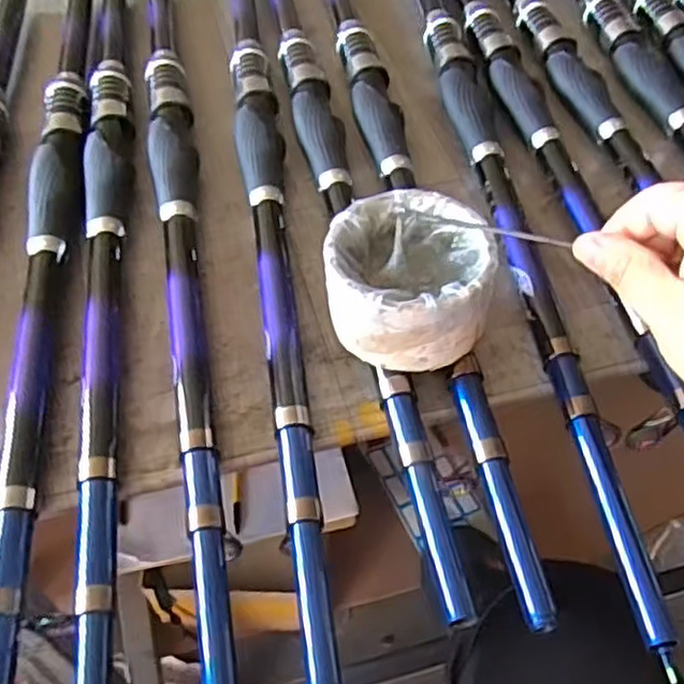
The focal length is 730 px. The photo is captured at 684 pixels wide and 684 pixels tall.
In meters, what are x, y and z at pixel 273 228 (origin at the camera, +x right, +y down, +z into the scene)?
(-0.041, -0.068, 0.449)

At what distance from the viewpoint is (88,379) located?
37.6cm

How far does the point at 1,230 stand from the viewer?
18.45 inches

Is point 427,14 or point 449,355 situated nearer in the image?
point 449,355

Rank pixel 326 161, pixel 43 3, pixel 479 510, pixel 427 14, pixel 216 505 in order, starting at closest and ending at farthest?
pixel 216 505 < pixel 326 161 < pixel 427 14 < pixel 43 3 < pixel 479 510

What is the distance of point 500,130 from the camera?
521 mm

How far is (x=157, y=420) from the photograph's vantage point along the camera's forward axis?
378 mm

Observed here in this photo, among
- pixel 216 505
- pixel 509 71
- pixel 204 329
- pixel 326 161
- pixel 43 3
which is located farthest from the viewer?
pixel 43 3

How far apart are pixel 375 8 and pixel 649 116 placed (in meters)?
0.274

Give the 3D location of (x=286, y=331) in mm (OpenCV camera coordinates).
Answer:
(-30, -5, 393)

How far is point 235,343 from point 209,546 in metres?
0.131

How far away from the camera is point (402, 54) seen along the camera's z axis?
2.017 feet

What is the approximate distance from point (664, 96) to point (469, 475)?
647mm

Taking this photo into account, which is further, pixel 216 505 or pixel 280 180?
pixel 280 180

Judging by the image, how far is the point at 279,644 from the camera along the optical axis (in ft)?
3.248

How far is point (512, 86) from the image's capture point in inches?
20.85

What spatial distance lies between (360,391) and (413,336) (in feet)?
0.175

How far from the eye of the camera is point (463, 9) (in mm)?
607

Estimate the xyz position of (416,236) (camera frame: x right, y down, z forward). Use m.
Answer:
(0.039, -0.054, 0.385)

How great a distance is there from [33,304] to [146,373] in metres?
0.075

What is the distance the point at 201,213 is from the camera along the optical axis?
48.4 cm

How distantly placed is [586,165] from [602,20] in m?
0.162

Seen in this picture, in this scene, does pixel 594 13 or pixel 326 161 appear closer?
pixel 326 161
